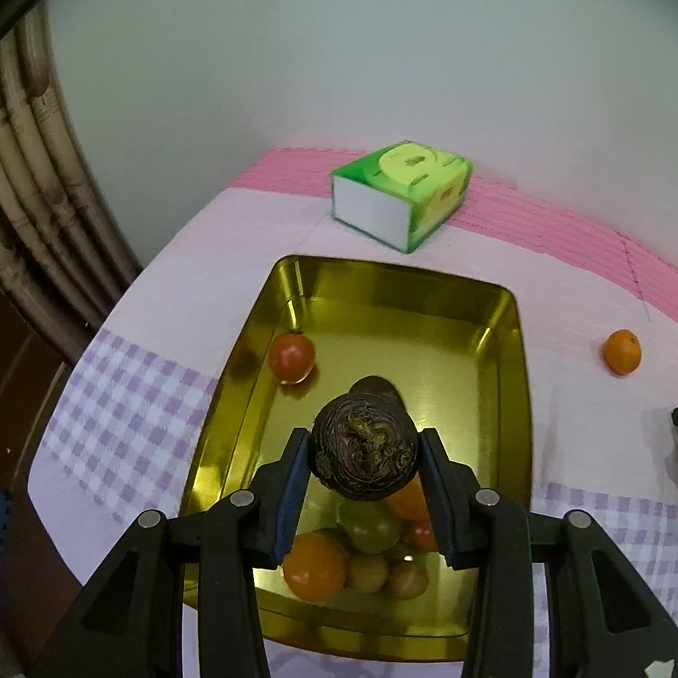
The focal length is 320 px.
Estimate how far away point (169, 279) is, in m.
0.276
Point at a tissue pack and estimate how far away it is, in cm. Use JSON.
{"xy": [404, 191], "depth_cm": 25.0}
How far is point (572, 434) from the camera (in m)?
0.203
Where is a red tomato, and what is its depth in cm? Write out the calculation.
Location: (292, 358)
Opposite edges: (283, 333), (302, 382)
Apparent size = √((302 − 283)² + (382 − 333)²) = 53 px
Real size ≈ 3.5 cm
Distance = focal length × real size / apparent size = 320 × 3.5 / 53 = 21.1 cm
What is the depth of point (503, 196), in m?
0.367
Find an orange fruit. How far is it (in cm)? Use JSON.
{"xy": [315, 569], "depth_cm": 13.3}
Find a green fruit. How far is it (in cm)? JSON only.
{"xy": [370, 527], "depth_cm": 14.6}
